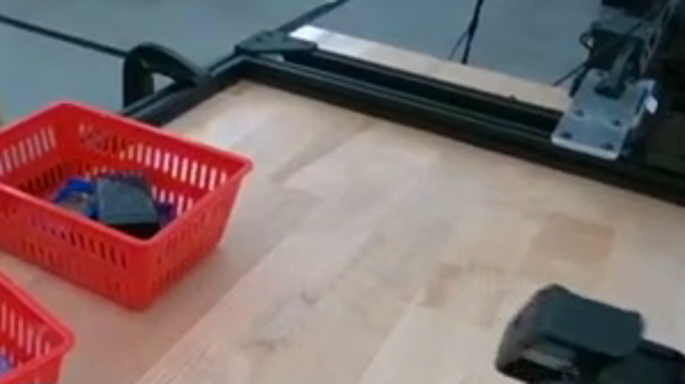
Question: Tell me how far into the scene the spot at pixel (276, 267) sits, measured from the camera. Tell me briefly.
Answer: The z-distance from the camera to the spot at pixel (276, 267) is 18.3 inches.

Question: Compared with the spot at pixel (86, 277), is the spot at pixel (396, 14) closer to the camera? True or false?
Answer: false

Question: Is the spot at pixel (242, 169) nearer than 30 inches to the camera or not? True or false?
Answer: true

